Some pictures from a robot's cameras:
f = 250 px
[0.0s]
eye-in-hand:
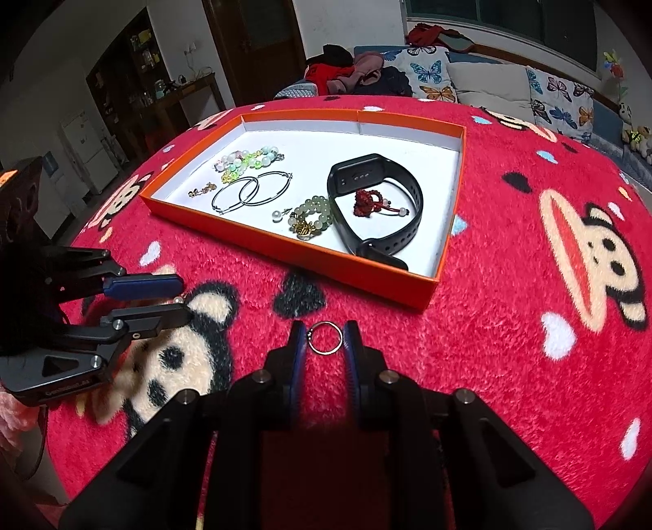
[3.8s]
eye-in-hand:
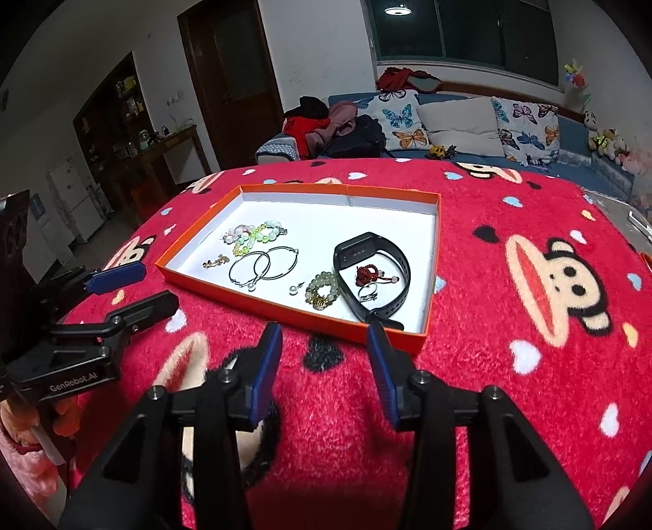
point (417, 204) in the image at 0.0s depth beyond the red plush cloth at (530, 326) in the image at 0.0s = 2.0 inches
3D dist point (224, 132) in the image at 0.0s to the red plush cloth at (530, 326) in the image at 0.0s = 15.2 inches
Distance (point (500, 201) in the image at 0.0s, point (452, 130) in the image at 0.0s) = 3.4 inches
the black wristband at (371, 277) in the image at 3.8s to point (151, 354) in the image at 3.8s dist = 9.1 inches
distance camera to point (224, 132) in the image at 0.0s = 11.4 inches
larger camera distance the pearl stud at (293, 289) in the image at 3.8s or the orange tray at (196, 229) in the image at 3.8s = the orange tray
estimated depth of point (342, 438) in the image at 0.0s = 3.6 inches
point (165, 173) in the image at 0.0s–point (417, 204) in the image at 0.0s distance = 10.8 inches
